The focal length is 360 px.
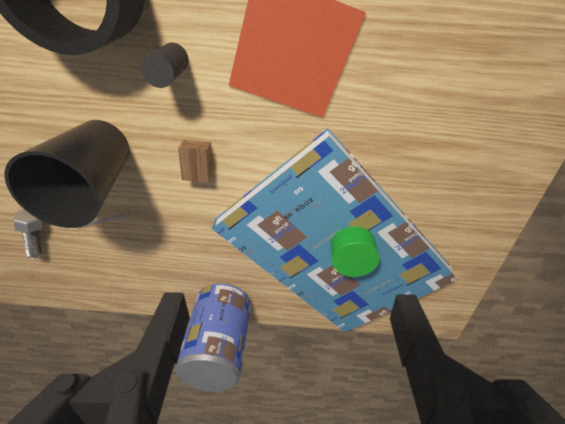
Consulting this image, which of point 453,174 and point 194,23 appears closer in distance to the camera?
point 194,23

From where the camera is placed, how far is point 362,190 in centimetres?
35.0

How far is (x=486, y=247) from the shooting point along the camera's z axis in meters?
0.411

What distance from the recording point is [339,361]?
6.520 feet

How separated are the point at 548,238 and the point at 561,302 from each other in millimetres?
432

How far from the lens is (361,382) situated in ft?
6.912

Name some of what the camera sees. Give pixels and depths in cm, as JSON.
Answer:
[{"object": "book", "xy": [306, 226], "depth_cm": 38.1}, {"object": "block", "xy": [195, 161], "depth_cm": 34.2}, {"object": "can", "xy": [214, 338], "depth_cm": 39.7}, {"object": "cylinder", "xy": [164, 64], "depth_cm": 26.6}, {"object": "tile", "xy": [295, 50], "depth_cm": 29.3}, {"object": "cup", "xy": [61, 183], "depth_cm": 32.8}]

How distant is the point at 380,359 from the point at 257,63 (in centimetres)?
198.6

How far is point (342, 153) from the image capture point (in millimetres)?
328

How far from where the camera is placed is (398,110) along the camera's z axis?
322 mm

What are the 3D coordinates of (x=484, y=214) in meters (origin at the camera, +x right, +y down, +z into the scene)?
(0.218, 0.002, 0.383)

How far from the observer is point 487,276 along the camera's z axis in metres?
0.438

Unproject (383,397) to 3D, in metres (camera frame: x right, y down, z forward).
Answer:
(0.623, 1.141, 2.190)

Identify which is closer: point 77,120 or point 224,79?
point 224,79

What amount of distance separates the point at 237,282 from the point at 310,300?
3.87 inches

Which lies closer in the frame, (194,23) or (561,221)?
(194,23)

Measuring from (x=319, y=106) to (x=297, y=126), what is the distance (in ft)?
0.094

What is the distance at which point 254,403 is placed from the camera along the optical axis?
7.609 feet
